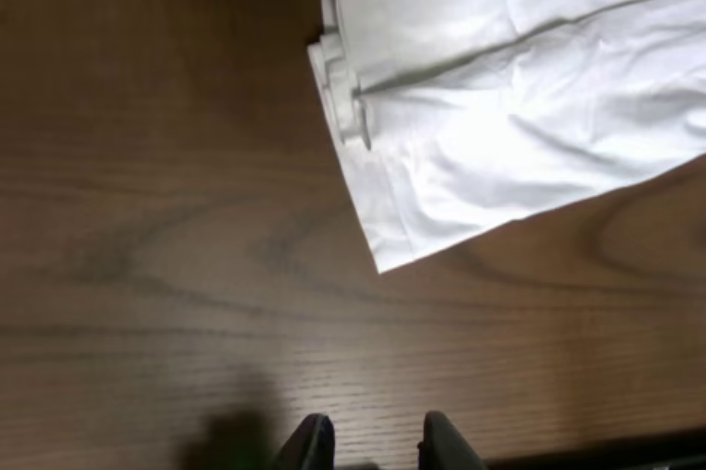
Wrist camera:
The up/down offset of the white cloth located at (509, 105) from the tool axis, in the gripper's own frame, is 3cm up.
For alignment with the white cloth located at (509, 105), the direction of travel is right.
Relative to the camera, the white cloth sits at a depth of 28cm.
